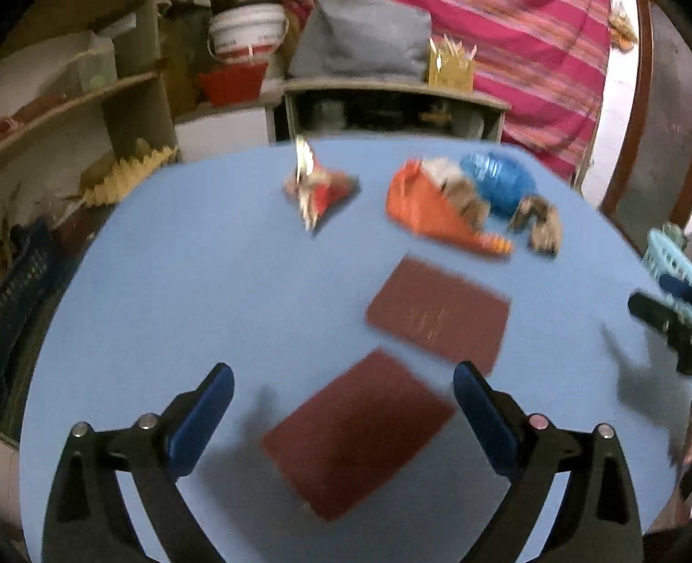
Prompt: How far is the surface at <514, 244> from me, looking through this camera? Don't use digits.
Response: Nine inches.

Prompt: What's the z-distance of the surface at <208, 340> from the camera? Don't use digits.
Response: Six inches.

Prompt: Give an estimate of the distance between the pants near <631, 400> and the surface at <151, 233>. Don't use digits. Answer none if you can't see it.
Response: none

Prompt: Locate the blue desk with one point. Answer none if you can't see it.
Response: <183, 280>

